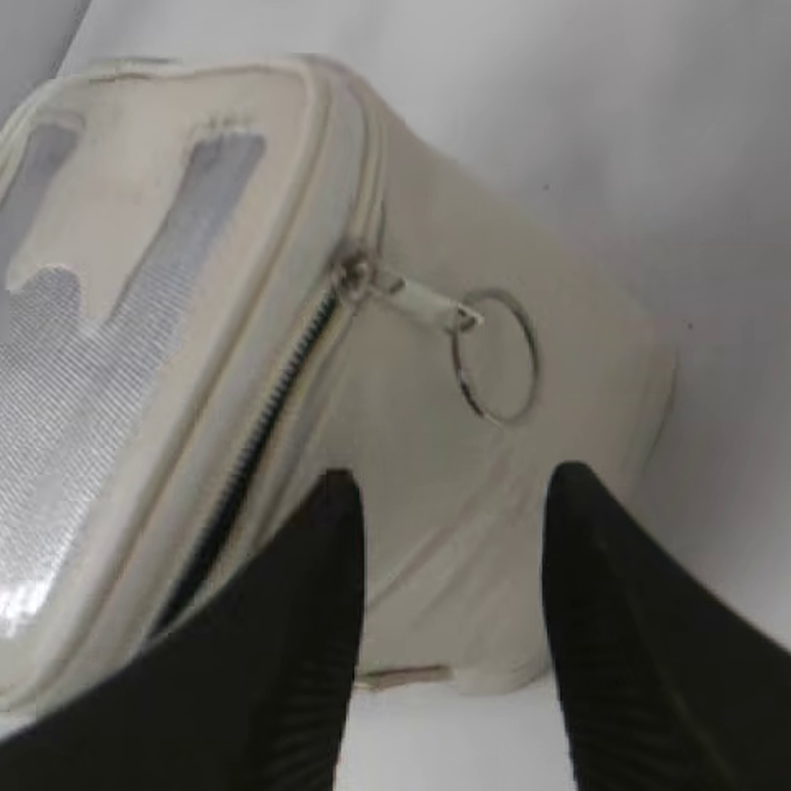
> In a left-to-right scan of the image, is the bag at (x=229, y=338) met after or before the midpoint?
Before.
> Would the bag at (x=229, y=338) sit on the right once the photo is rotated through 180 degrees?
Yes.
